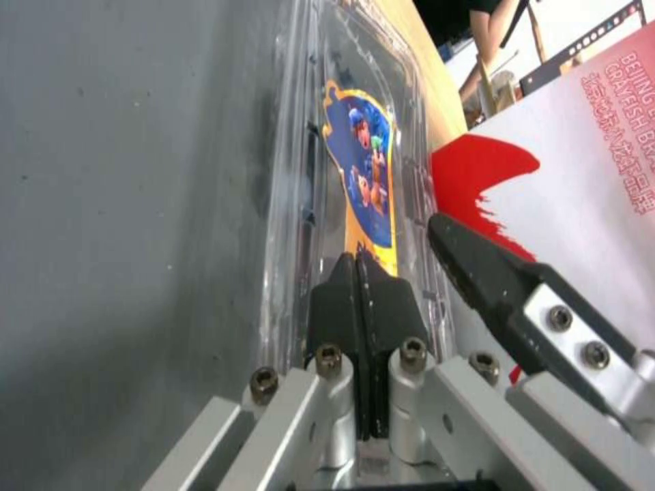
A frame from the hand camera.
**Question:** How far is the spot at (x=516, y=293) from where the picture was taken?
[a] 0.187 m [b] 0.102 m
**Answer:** b

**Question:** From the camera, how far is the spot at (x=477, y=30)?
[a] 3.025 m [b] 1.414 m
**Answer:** b

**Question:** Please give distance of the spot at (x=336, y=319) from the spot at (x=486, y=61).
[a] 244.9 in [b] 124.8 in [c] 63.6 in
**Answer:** c

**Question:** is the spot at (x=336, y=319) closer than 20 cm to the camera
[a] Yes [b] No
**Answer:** a

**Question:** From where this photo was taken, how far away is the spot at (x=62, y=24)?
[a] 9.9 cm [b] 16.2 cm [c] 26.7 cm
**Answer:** a

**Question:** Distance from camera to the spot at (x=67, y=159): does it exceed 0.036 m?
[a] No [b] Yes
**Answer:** b

